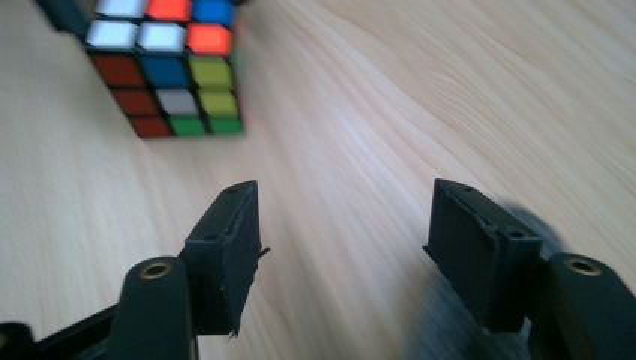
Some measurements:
Tell me the distance from the camera to the surface at (506, 24).
=> 0.258 m.
Tell me the distance from the camera to the surface at (363, 113).
=> 0.198 m.
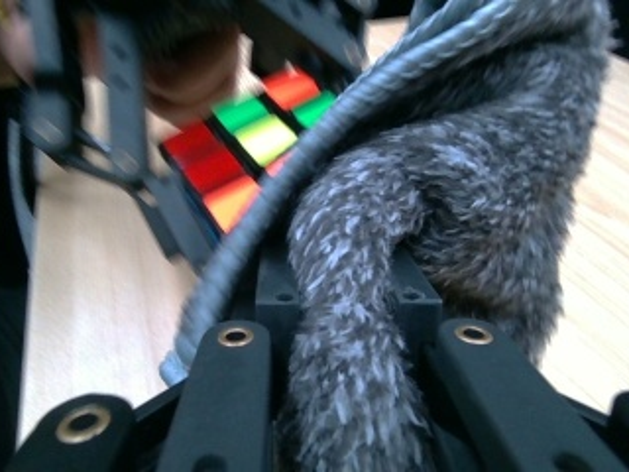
Tell me the distance from the camera to the surface at (392, 431).
=> 0.063 m.
Tell me the distance from the camera to the surface at (620, 185).
=> 0.320 m.
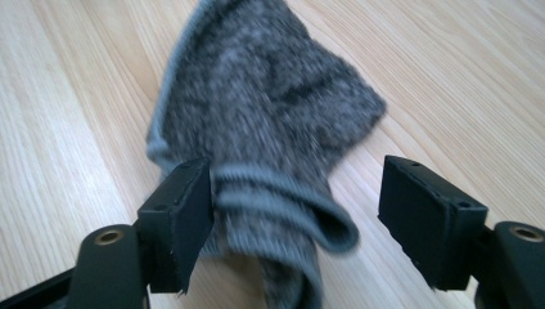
Tell me the distance from the camera to the surface at (509, 62).
=> 0.226 m.
Tell me the distance from the camera to the surface at (61, 124).
=> 0.152 m.
